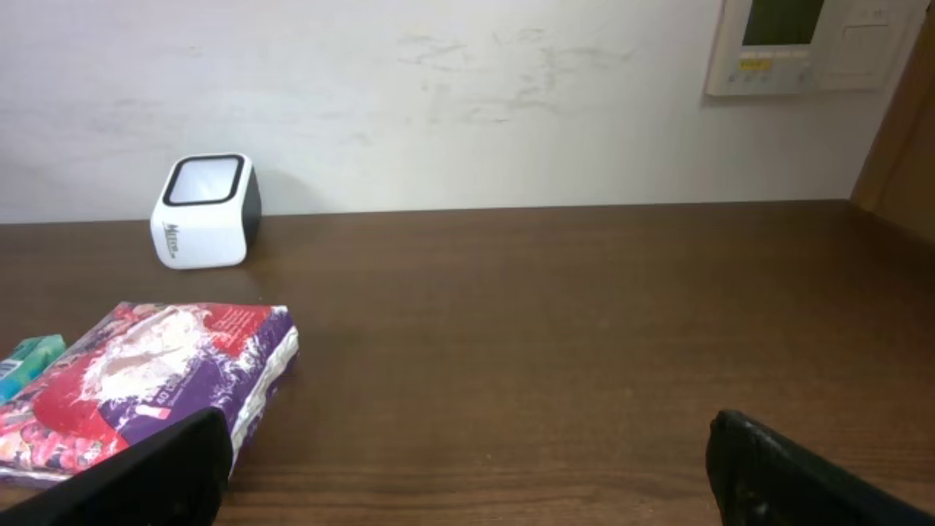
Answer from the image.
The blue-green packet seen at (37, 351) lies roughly 34.4 centimetres from the fingertips.
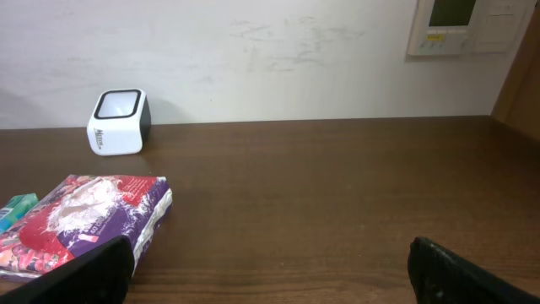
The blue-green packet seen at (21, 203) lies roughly 34.5 centimetres from the fingertips.
